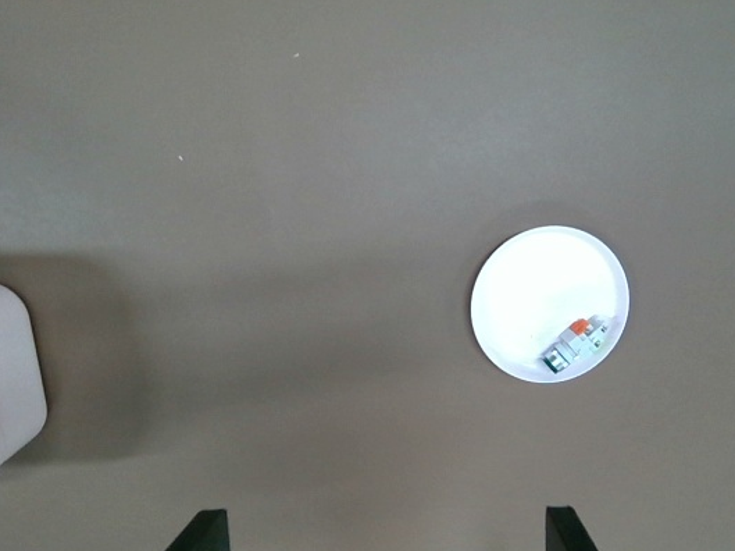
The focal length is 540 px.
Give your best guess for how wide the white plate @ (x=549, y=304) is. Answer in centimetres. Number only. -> 18.7
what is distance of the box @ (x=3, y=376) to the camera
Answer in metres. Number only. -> 0.550
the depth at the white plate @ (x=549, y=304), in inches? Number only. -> 24.9
